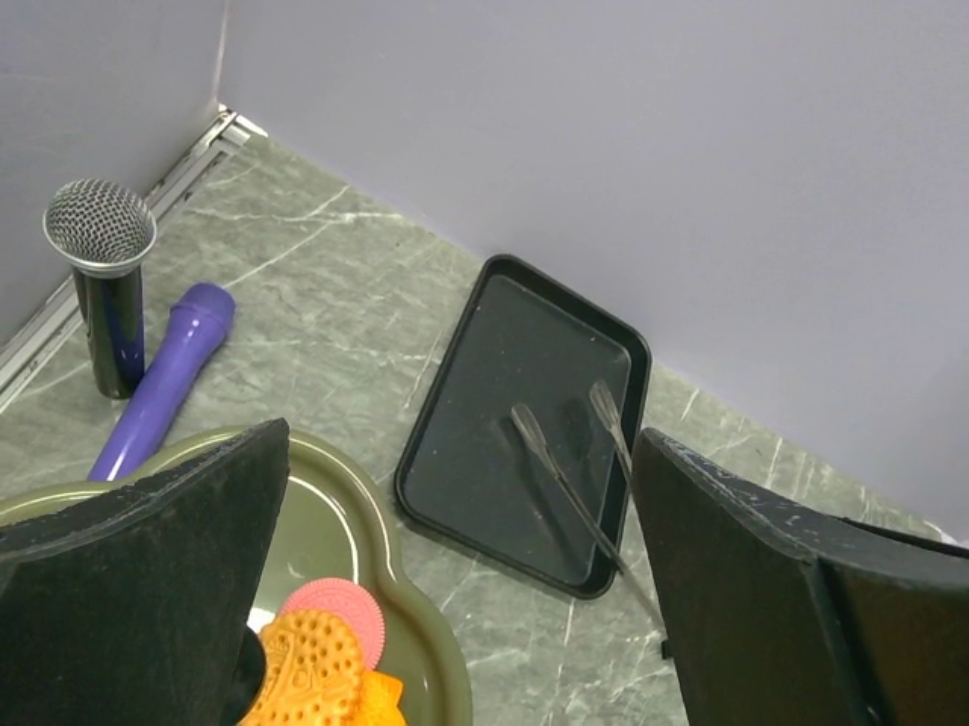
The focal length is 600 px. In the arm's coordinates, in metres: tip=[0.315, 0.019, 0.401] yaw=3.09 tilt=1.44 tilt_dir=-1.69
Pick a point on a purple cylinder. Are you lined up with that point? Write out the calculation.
Purple cylinder: pixel (200, 321)
Spot straight below the gripper: (328, 550)
Offset right in the picture ≈ -0.088 m
Offset up in the picture ≈ 0.221 m
Picture right, in the arm's axes = (cos(yaw), sin(yaw)) = (cos(3.09), sin(3.09)) = (-0.999, 0.052)
Picture up, in the arm's axes = (-sin(yaw), cos(yaw)) = (-0.052, -0.999)
Move = offset right × picture right + offset up × picture up = -0.088 × (-0.999, 0.052) + 0.221 × (-0.052, -0.999) = (0.076, -0.225) m
New position = tip + move = (0.315, 0.019) + (0.076, -0.225) = (0.391, -0.206) m
Distance to move = √(0.076² + (-0.225)²) = 0.237 m
Lined up (within 0.02 m)? 0.237 ≥ 0.02, so no
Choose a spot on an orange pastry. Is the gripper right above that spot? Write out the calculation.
Orange pastry: pixel (314, 658)
Spot straight below the gripper: (328, 550)
Offset right in the picture ≈ -0.005 m
Offset up in the picture ≈ -0.043 m
Picture right, in the arm's axes = (cos(yaw), sin(yaw)) = (cos(3.09), sin(3.09)) = (-0.999, 0.052)
Picture up, in the arm's axes = (-sin(yaw), cos(yaw)) = (-0.052, -0.999)
Move = offset right × picture right + offset up × picture up = -0.005 × (-0.999, 0.052) + (-0.043) × (-0.052, -0.999) = (0.007, 0.043) m
New position = tip + move = (0.315, 0.019) + (0.007, 0.043) = (0.322, 0.062) m
Distance to move = √(0.007² + 0.043²) = 0.044 m
Lined up (within 0.02 m)? 0.044 ≥ 0.02, so no
